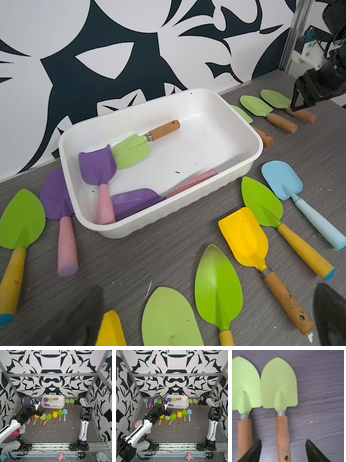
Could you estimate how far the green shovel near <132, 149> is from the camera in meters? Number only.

0.470

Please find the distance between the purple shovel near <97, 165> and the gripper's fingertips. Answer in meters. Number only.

0.403

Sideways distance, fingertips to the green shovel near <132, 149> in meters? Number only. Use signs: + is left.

0.154

